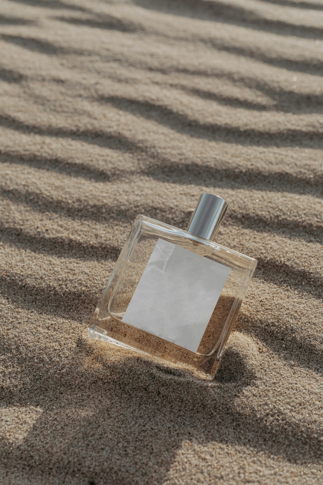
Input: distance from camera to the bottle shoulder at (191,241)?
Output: Approx. 25.7 centimetres.
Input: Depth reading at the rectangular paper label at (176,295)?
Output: Approx. 25.1 centimetres.
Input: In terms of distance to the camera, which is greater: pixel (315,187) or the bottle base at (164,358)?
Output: Pixel (315,187).
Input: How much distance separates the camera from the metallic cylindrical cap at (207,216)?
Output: Approx. 25.8 centimetres.
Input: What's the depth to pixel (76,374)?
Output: Approx. 25.4 centimetres.
